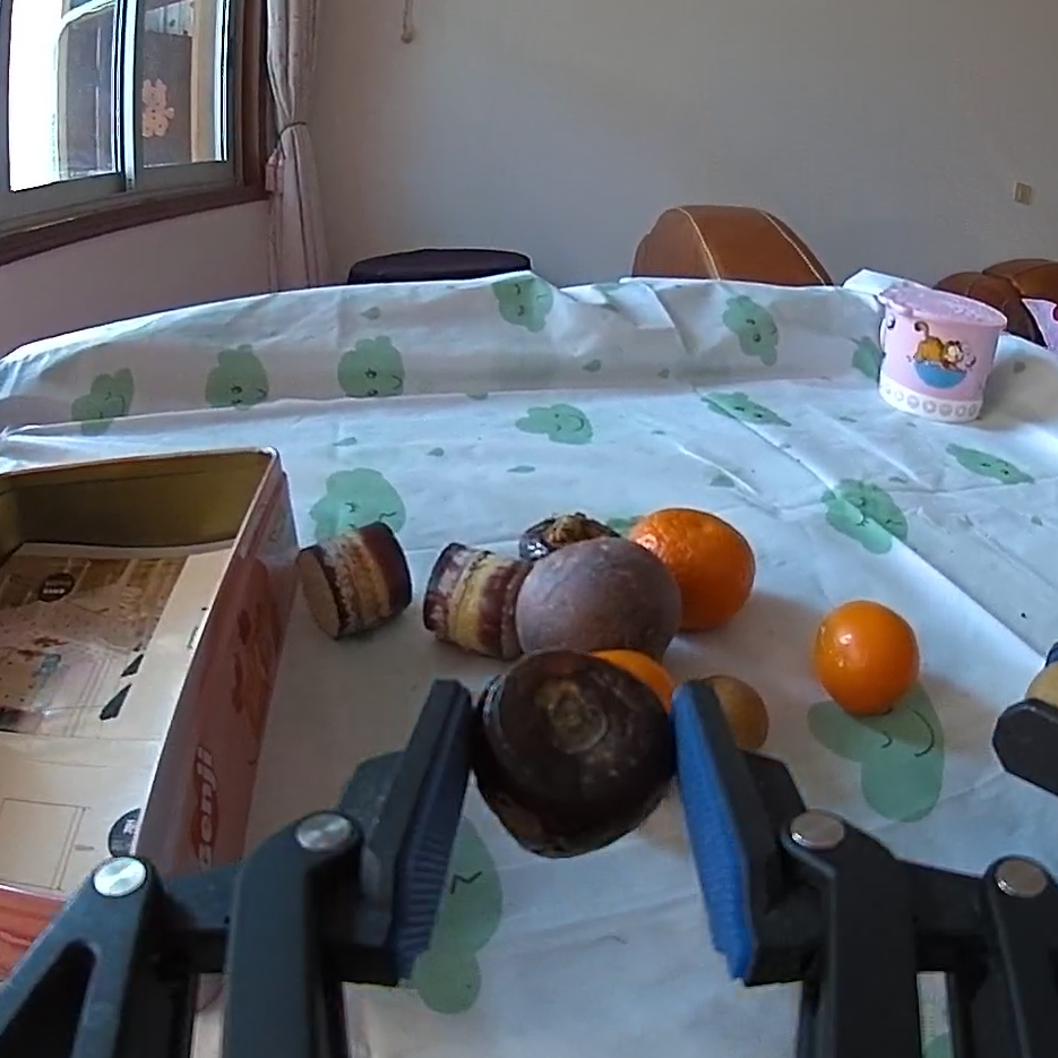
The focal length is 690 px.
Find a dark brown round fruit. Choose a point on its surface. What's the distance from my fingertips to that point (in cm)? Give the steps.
Where the fingertips would meet: at (569, 705), depth: about 13.1 cm
Dark brown round fruit: at (575, 749), depth: about 10.9 cm
Ahead = object depth - fingertip depth = 10.9 - 13.1 = -2.2 cm
Right of the fingertips: about 0.1 cm
Down from the fingertips: about 0.2 cm
Straight-line distance = sqrt(ahead^2 + right^2 + down^2) = sqrt((-2.2)^2 + 0.1^2 + 0.2^2) = 2.2 cm
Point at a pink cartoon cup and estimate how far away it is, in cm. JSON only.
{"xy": [939, 341], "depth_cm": 42.6}
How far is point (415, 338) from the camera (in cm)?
44.3
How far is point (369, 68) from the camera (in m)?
2.061
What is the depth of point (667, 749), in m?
0.112
